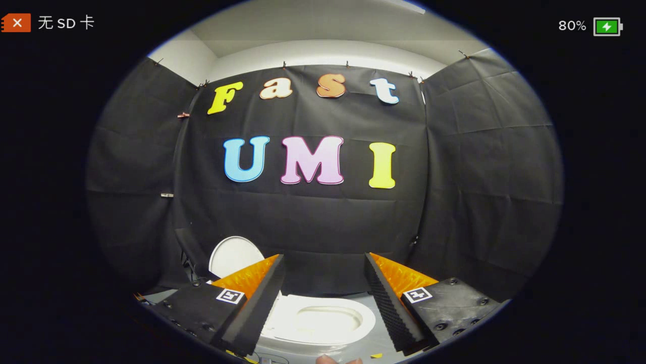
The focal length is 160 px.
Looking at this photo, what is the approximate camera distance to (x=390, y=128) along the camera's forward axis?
3.119ft

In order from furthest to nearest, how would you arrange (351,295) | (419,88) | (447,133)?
(351,295)
(419,88)
(447,133)

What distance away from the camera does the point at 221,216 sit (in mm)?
972

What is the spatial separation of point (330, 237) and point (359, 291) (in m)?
0.65

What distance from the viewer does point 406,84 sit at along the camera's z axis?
909 mm

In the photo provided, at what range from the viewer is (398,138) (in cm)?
94.4

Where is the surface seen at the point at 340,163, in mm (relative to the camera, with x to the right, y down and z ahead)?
(79, -147, 968)

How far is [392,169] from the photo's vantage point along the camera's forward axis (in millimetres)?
951

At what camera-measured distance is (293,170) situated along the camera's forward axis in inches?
38.45

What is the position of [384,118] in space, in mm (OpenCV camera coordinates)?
(377, -506, 952)

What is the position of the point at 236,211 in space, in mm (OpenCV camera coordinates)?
(-625, 209, 976)

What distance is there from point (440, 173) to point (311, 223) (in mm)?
882

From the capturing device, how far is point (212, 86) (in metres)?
0.95

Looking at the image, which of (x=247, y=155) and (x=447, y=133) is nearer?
(x=447, y=133)

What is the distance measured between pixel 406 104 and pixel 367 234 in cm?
106.2

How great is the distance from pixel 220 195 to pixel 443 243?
4.949 feet

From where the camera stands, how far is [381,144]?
950 millimetres

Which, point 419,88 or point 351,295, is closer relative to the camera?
point 419,88

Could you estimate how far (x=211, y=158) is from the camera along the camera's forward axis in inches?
38.06

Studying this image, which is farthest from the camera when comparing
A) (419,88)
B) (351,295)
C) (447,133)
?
(351,295)

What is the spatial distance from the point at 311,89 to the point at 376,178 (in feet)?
2.77

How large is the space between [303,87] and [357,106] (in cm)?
43.1
